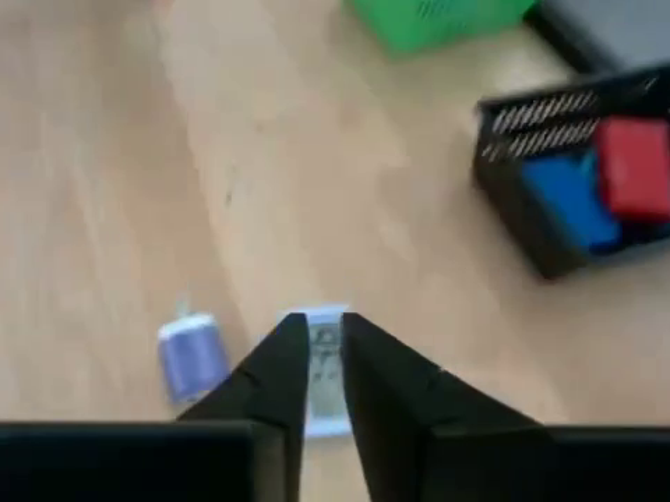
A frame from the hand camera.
Could you tell me how far to the left or right the red block at <637, 172> is from the fingers?
20.0cm to the right
In the direction the gripper is pointing, how far off is the blue block at <563, 188>?
about 17.5cm
How far in front of the end effector tip, along its axis, is the red block at <637, 172>?
about 16.8cm
Say whether the arm needs to shift left or right to align with the blue block at <563, 188>.
right
